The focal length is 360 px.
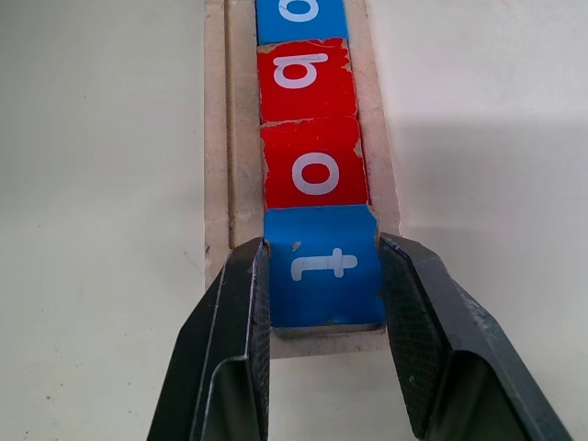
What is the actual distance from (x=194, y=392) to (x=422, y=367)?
40 mm

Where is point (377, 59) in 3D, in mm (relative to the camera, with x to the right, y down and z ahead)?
(31, -58, 129)

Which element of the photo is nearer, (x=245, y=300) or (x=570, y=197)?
(x=245, y=300)

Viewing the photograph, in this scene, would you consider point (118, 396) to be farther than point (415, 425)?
Yes

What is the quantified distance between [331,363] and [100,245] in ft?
0.260

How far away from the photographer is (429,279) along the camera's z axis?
71mm

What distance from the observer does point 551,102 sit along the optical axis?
0.419 ft

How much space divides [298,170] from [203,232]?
3.5cm

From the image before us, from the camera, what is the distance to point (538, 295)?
0.359 ft

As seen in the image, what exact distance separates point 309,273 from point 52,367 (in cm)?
8.1

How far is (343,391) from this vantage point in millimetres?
96

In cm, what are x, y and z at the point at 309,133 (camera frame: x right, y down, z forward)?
(0.6, -2.7, 11.3)

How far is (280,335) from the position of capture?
0.103m

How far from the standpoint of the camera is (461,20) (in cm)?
13.6

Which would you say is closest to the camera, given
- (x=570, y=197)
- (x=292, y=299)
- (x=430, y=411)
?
(x=430, y=411)

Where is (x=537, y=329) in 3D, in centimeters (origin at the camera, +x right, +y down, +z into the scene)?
(7.4, 3.3, 10.7)

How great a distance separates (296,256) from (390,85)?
0.241 ft

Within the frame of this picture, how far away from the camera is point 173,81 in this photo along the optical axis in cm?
12.7

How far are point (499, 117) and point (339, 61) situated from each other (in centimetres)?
6.0

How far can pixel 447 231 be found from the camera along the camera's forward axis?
0.374 ft

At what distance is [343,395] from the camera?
0.312 ft

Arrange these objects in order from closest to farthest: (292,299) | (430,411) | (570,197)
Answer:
(430,411) < (292,299) < (570,197)

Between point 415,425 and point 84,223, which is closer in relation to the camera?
point 415,425
